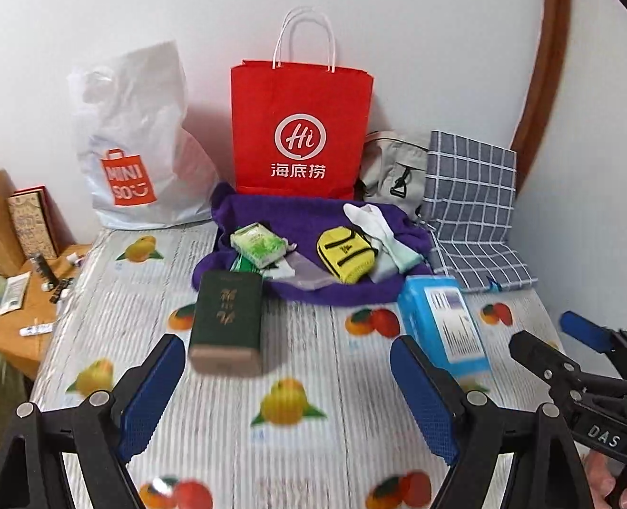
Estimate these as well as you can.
**From where this photo was taken, how far away is the purple fleece towel at (292, 214)? I need it in centimetres. Roughly is fine.**
54cm

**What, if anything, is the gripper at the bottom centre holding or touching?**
It does not appear to be holding anything.

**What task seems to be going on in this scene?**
Someone seems to be sorting or packing small items and bags on a table.

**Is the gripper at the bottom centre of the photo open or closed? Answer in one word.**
Open

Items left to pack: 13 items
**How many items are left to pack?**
13 items

